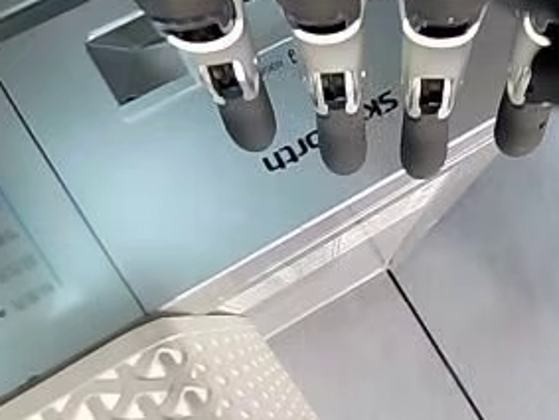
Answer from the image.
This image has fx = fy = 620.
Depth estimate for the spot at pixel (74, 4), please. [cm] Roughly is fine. It's 28cm away.
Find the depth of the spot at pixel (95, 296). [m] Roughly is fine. About 0.26m from the camera.
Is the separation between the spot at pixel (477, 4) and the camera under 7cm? no
